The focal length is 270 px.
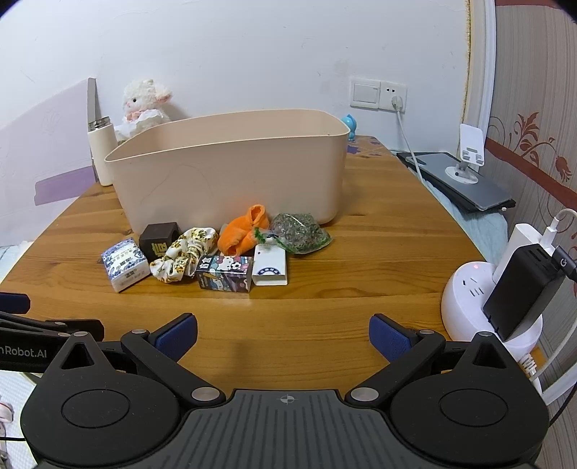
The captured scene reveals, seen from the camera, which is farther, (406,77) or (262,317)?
(406,77)

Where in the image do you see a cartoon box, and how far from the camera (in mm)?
(224, 276), 240 mm

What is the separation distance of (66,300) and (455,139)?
104.1 centimetres

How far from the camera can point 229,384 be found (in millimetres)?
176

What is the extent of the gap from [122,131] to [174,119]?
20.4cm

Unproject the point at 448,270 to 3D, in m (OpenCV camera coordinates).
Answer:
(0.179, 0.019, 0.266)

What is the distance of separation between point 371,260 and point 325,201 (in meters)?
0.08

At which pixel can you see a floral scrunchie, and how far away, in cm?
(184, 256), 24.8 cm

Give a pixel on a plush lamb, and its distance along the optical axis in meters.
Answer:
[144, 105], 0.549 meters

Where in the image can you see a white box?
(269, 269)

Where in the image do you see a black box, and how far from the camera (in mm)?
(159, 242), 271 mm

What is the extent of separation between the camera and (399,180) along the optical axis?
0.46 meters

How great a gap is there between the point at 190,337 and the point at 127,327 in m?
0.14

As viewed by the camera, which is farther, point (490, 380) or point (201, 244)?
point (201, 244)

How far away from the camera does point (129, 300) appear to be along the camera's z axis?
238 mm

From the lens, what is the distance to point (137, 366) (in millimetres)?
71

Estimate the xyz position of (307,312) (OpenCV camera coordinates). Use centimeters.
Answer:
(1.6, 5.1, 22.9)

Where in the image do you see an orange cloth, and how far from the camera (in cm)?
(245, 231), 27.6 cm

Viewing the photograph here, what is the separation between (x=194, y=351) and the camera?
19.8 cm

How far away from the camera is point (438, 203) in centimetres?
38.9

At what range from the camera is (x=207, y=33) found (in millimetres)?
519

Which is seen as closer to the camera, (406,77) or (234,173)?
(234,173)

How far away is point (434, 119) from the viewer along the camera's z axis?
0.68 metres
